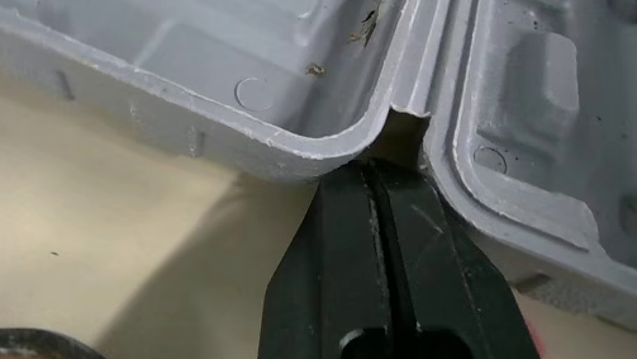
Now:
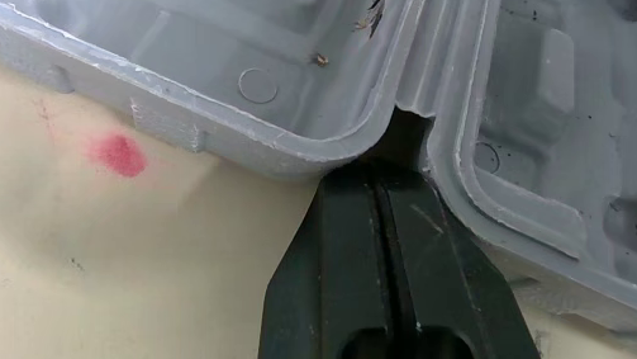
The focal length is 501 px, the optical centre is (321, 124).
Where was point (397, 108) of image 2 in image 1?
moved
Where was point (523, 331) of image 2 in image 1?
on the gripper
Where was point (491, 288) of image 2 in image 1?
on the gripper
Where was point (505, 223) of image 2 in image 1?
moved
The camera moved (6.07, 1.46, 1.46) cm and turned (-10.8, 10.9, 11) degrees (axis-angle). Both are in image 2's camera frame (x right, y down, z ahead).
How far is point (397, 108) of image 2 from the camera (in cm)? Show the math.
Same point in image 1: it moved, so can't triangulate
Depth by eye ≈ 8.6 cm
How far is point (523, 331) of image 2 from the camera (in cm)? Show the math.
Same point in image 1: it moves with the camera, so can't triangulate
Depth by eye ≈ 5.9 cm
